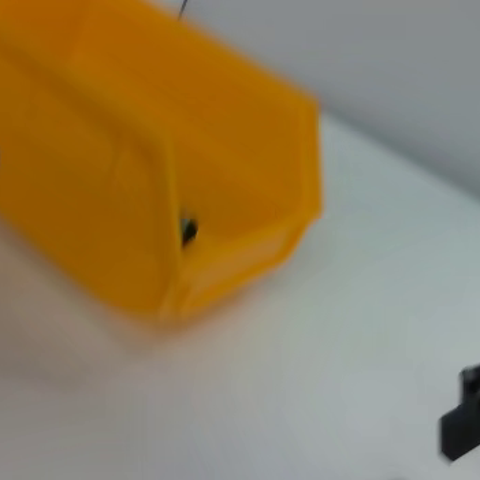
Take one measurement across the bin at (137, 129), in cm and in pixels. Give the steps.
Real size ~ 16.6 cm
Edge pixels: (34, 241), (170, 15)
Size in the image = sqrt((170 - 34)**2 + (241 - 15)**2) = 264 px
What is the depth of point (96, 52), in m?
0.562
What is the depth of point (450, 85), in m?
0.772
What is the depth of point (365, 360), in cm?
49.1
